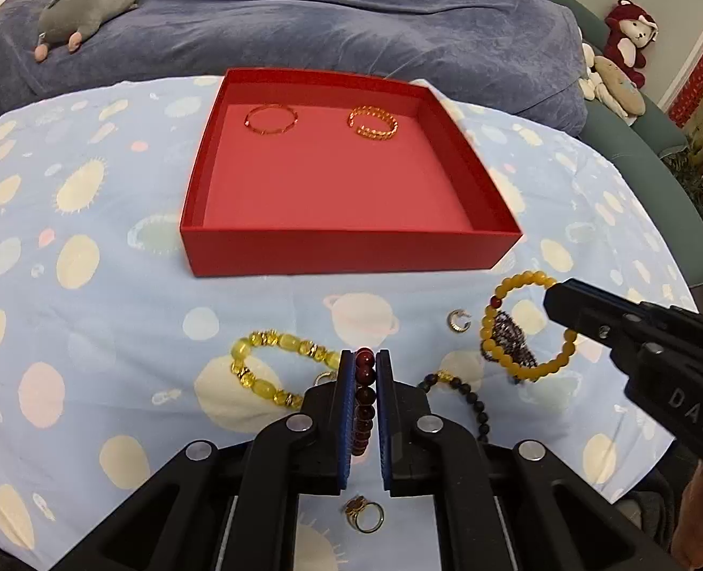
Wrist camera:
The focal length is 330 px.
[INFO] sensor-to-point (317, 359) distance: 7.8 inches.
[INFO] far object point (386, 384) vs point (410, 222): Point (410, 222).
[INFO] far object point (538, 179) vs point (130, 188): Point (538, 179).
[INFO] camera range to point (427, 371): 8.3 inches.
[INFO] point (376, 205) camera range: 11.0 inches.
